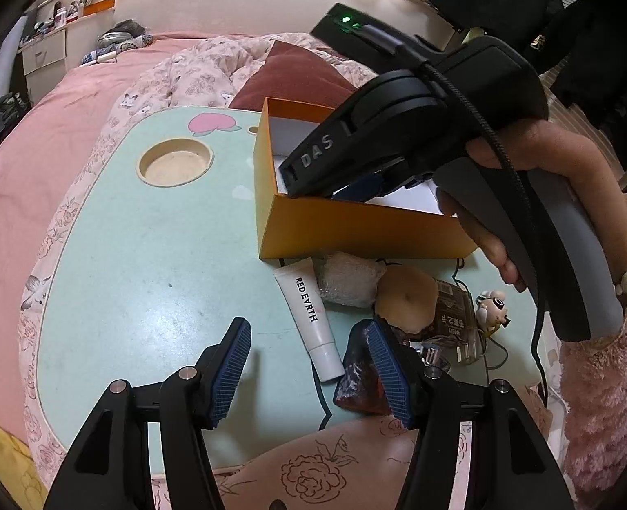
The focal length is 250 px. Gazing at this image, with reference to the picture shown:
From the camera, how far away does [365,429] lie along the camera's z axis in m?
0.126

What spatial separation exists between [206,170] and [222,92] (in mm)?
434

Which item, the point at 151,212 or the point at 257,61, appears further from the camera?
the point at 257,61

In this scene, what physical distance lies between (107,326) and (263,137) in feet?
0.613

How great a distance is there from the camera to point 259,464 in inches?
3.96

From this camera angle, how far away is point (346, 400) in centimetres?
13.1

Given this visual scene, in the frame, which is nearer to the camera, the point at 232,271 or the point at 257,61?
the point at 232,271

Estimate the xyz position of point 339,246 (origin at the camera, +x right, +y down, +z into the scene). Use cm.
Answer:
(1.9, -0.7, 18.8)

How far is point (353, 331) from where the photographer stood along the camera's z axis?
16.8 centimetres

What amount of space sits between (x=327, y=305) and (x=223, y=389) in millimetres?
115

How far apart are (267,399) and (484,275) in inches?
11.47

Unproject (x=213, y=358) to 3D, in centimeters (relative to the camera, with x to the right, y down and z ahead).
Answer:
(-3.7, 3.9, 8.3)

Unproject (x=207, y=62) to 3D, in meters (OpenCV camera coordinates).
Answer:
(-0.281, -0.520, 0.482)

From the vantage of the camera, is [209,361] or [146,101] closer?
[209,361]

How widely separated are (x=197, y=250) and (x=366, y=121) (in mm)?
144

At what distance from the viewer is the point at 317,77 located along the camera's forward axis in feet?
1.067

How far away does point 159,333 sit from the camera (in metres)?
0.132

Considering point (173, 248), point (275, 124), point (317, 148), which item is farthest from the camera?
point (275, 124)

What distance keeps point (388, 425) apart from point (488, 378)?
0.478 feet

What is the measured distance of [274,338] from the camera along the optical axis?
157 mm

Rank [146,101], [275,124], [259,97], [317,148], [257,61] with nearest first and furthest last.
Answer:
[317,148], [275,124], [259,97], [146,101], [257,61]

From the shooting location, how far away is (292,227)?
15.8 cm

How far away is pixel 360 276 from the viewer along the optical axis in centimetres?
17.2
